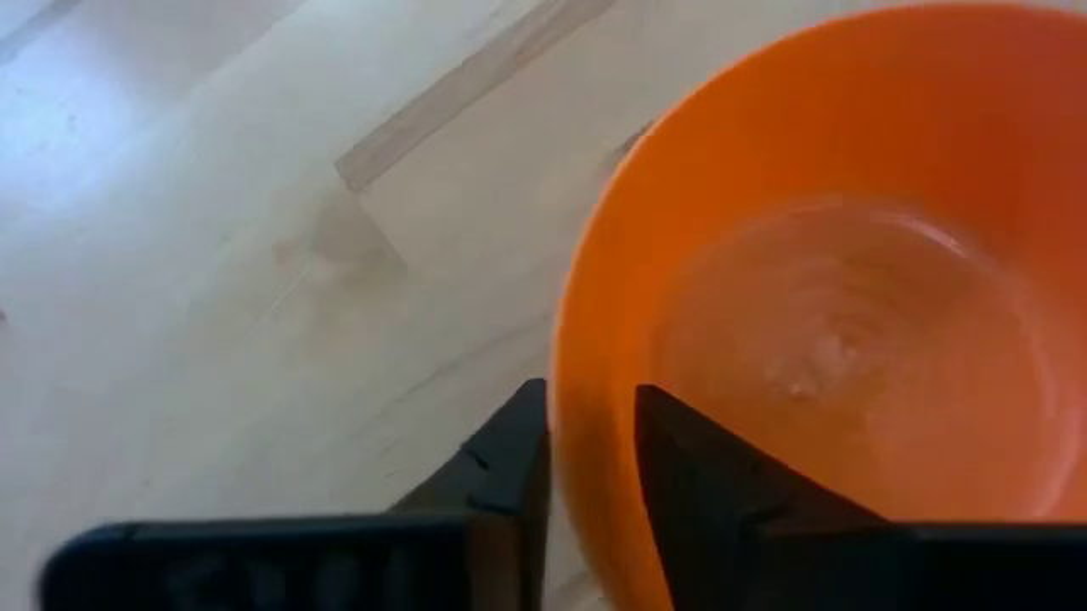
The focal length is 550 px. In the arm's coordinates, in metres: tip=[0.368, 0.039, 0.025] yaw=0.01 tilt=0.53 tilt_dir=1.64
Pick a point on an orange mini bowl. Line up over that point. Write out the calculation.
Orange mini bowl: pixel (833, 306)
Where the gripper would land: (599, 408)
Error right in the image ~ 0.053 m
Error up in the image ~ 0.023 m
Image right, in the arm's axes = (cos(yaw), sin(yaw)) = (cos(0.01), sin(0.01)) = (1.000, 0.010)
Image up, in the arm's axes = (-sin(yaw), cos(yaw)) = (-0.010, 1.000)
Move = error right * image right + error up * image up = 0.053 * (1.000, 0.010) + 0.023 * (-0.010, 1.000) = (0.053, 0.024) m
Goal = tip + move = (0.368, 0.039) + (0.053, 0.024) = (0.421, 0.063) m
Length of the move = sqrt(0.053**2 + 0.024**2) = 0.058 m
Lined up before the move (within 0.02 m)? 0.058 >= 0.02, so no
